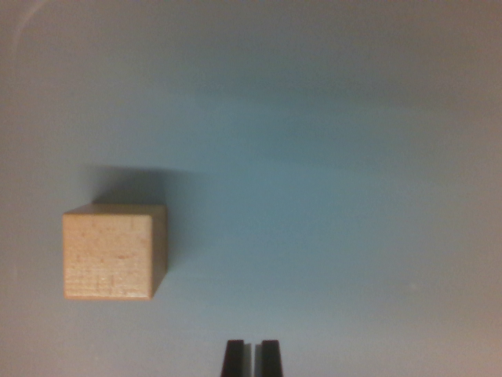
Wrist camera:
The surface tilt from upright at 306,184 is 90°.
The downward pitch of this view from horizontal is 86°.
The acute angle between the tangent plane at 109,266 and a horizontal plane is 0°.
